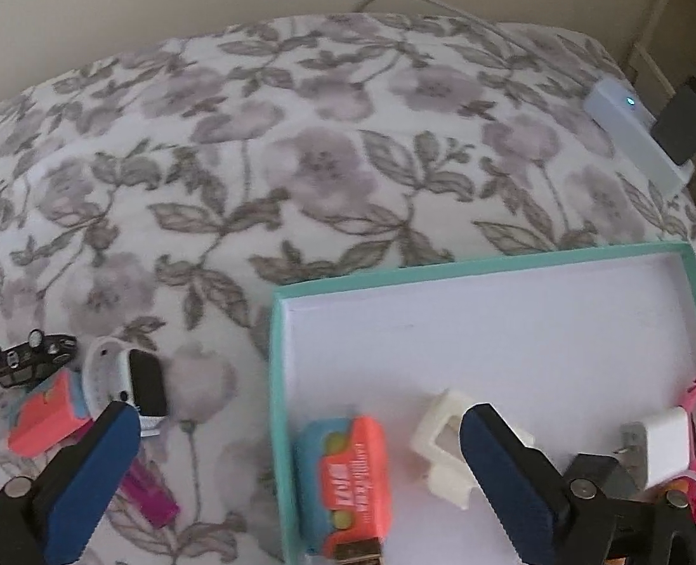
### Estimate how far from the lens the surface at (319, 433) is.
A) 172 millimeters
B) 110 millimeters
A

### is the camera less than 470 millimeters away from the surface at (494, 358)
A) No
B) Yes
B

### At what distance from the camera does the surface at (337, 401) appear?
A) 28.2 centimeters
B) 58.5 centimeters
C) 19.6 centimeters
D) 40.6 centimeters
C

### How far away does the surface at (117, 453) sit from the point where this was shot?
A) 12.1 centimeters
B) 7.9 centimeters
B

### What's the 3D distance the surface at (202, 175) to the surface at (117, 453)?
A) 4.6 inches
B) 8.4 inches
B

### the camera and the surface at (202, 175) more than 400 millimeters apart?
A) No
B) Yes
A

